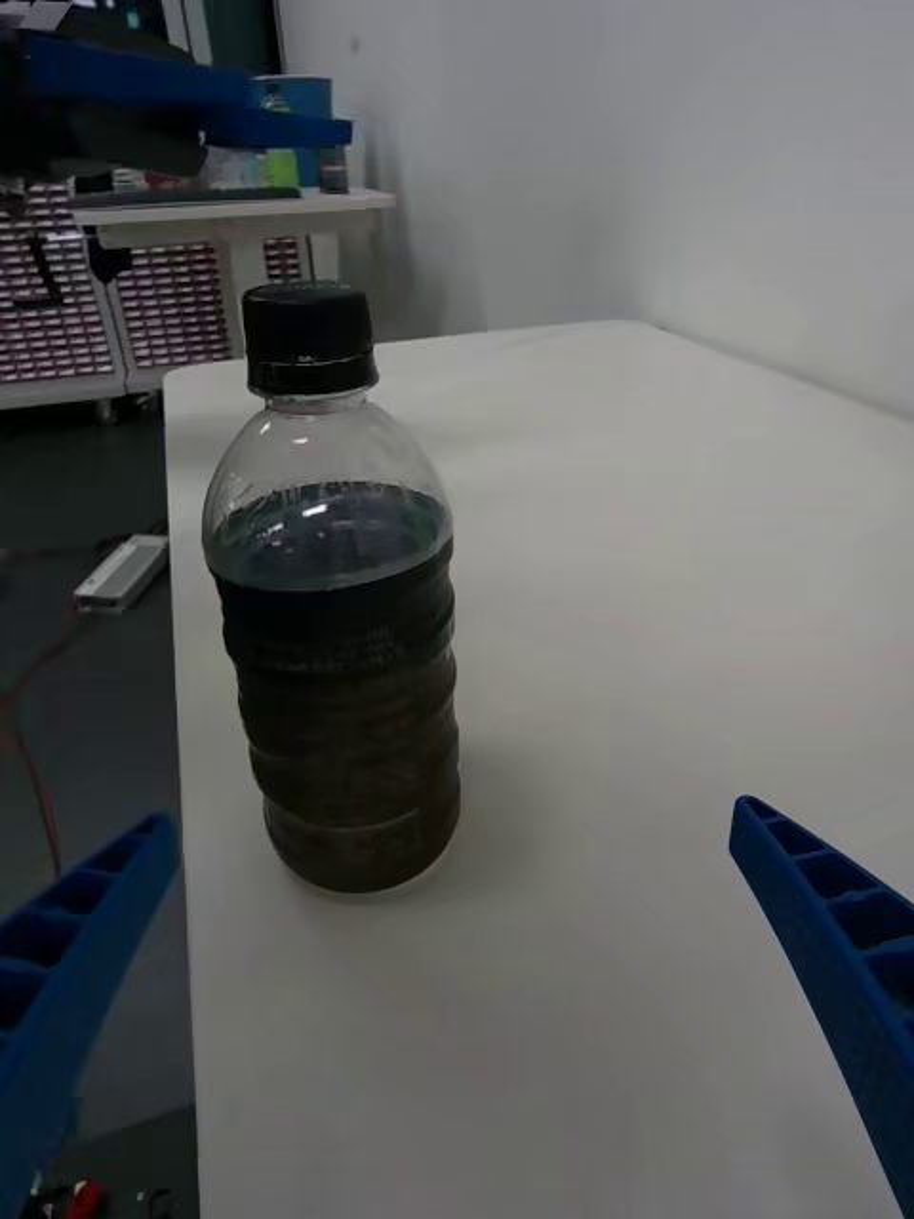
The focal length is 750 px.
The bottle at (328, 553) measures 0.062 meters across.
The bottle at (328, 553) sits 0.181 meters from the camera.
